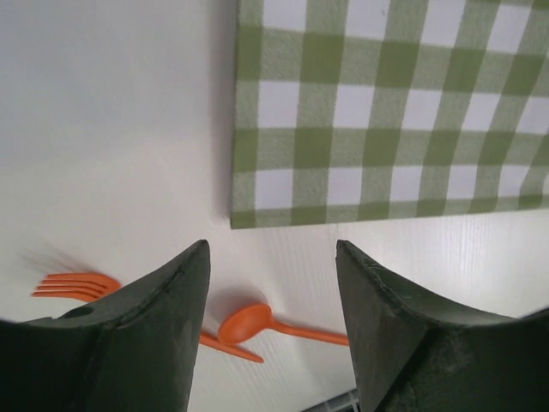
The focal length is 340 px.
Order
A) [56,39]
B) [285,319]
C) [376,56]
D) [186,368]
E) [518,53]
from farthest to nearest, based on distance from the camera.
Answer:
1. [285,319]
2. [518,53]
3. [376,56]
4. [56,39]
5. [186,368]

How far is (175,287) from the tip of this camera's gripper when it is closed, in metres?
0.059

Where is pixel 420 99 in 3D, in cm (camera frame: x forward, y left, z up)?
(21.0, -9.1, 6.8)

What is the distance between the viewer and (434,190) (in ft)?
0.807

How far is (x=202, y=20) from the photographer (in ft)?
0.534

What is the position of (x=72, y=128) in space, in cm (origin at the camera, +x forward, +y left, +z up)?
(17.0, 10.5, 4.0)

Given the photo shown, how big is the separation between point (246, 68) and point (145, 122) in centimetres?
6.1

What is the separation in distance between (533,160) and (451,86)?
10.7 cm

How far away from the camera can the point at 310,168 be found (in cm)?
21.3

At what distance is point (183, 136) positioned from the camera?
185mm

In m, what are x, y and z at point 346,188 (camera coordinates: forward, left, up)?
(0.226, -0.047, 0.012)

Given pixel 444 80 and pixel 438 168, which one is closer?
pixel 444 80

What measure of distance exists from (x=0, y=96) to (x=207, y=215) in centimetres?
11.8

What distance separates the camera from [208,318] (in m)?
0.249

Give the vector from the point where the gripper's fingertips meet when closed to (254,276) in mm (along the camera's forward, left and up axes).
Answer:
(93, 14, -32)

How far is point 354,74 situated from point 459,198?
0.440 feet

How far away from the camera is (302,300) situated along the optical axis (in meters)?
0.264

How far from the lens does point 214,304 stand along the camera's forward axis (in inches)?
9.61

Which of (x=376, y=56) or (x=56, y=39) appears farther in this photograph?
(x=376, y=56)

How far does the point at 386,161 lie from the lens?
0.737 ft

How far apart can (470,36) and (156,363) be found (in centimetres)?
23.5

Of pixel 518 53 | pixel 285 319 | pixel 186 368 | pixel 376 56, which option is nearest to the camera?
pixel 186 368

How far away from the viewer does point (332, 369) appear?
316mm

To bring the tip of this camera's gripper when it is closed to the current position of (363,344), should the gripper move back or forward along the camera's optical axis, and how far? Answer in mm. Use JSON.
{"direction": "back", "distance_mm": 45}

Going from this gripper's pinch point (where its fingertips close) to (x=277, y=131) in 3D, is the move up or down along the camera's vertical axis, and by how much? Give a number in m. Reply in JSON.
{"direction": "up", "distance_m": 0.063}

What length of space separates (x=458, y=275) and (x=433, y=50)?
0.196 meters

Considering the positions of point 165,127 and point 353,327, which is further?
point 165,127
